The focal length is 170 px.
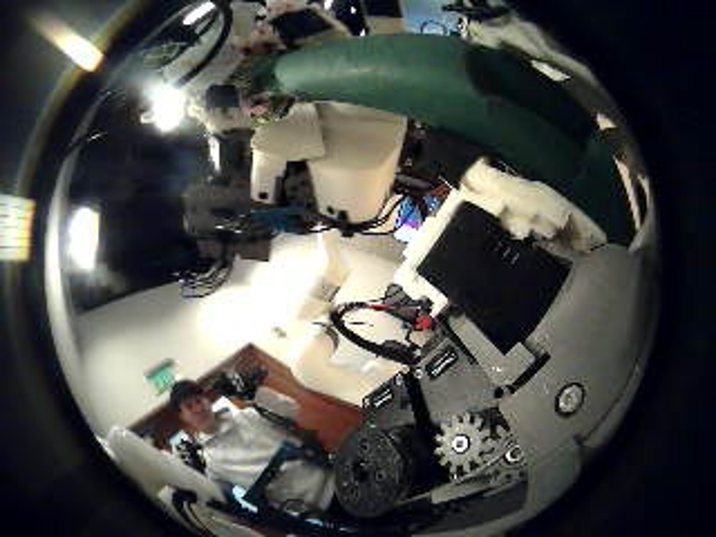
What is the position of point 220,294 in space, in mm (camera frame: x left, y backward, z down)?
(1851, -1956, 416)

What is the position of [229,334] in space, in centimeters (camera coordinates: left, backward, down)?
(135.7, -150.5, 77.0)

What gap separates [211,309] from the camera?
1.67 metres

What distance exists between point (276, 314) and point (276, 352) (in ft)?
1.76

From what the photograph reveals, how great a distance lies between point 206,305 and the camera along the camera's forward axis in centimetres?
169.8

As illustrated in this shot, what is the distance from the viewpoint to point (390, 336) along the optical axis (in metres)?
1.99

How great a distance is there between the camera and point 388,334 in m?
2.01

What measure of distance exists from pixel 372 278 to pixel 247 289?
1859 millimetres

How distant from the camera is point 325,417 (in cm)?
116.4

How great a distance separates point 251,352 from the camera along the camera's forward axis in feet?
4.77

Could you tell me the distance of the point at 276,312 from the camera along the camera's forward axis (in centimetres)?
201.8

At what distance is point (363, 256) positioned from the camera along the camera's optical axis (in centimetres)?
272.7

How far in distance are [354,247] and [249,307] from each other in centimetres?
180.8

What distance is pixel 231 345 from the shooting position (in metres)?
1.40

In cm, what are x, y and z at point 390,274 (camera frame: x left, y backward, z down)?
(-57.7, -254.7, 14.7)
